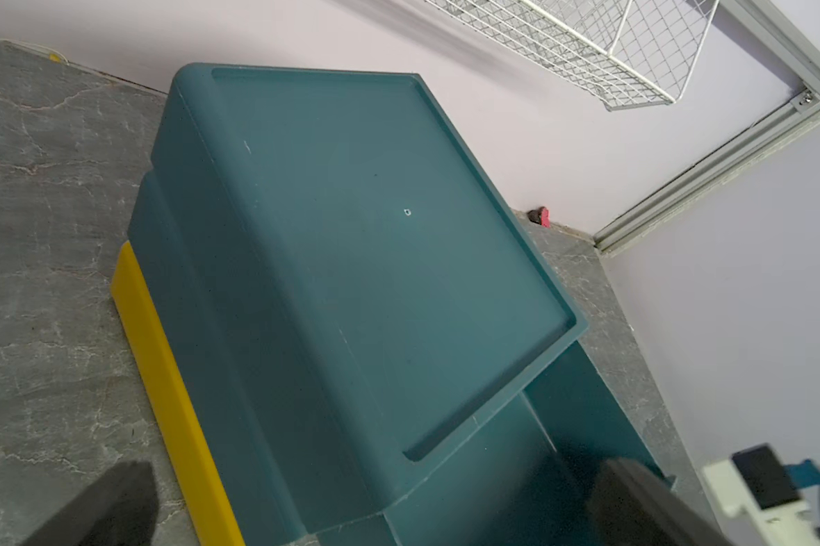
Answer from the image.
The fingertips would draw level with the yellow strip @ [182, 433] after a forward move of 14.7 centimetres.
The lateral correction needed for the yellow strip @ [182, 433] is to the left.
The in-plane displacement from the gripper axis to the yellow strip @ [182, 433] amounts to 11.7 centimetres left and 16.0 centimetres down.
